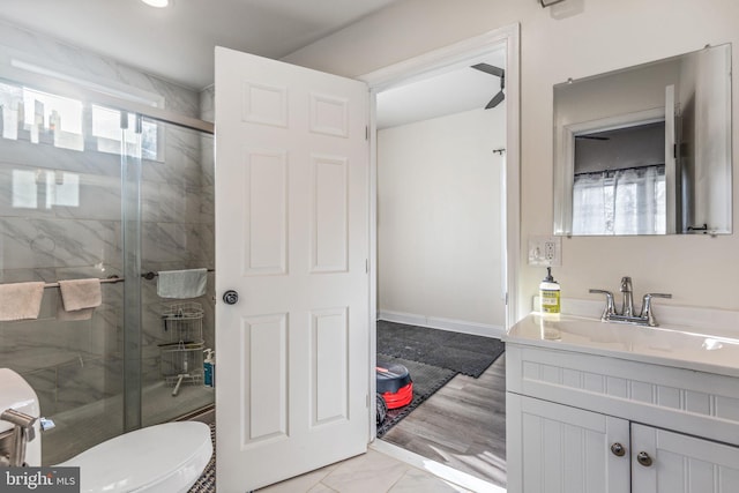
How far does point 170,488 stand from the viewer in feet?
3.58

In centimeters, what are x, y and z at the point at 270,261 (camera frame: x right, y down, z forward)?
(-49, 7, 167)

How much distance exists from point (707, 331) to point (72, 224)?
3190 millimetres

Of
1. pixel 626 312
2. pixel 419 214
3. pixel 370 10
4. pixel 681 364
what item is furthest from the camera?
pixel 419 214

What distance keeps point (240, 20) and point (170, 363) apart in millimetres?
2305

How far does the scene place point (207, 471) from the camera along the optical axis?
5.81 ft

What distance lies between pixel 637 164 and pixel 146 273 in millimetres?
2731

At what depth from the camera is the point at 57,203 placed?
6.80 feet

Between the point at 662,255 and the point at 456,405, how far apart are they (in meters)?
1.64

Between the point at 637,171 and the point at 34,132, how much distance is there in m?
3.10

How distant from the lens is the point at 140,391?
2.18 m

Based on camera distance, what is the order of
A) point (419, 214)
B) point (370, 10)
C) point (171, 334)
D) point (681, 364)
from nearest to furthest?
point (681, 364), point (370, 10), point (171, 334), point (419, 214)

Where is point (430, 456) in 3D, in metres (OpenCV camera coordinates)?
(0.33, 1.15, 1.85)

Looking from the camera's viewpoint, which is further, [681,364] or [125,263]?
[125,263]

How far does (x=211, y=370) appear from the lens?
203cm

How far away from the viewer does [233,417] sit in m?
1.58

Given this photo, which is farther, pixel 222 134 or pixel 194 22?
pixel 194 22

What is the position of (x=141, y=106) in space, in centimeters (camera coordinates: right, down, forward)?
(-139, -85, 207)

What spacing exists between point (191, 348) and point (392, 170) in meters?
3.27

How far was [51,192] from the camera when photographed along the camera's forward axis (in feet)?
6.72

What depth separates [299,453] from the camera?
1715 millimetres

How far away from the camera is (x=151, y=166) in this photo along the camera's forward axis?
7.54ft

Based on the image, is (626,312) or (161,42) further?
(161,42)
